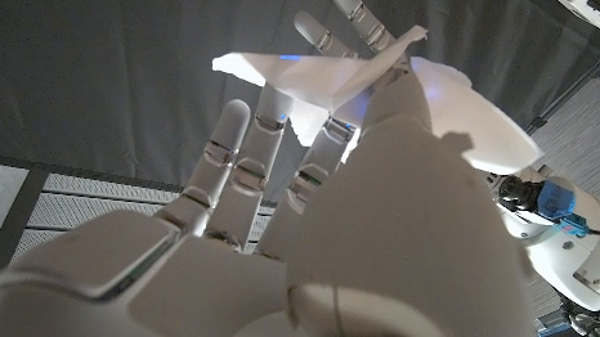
the surface at [471, 40] vs the surface at [332, 136] farther: The surface at [471, 40].
lens-to-surface at [589, 160] distance: 65 in.
camera-to-surface at [305, 64] distance: 5 in.
the surface at [578, 131] range from camera: 67 in.
less depth (the surface at [57, 80] vs the surface at [255, 63]): The surface at [255, 63].
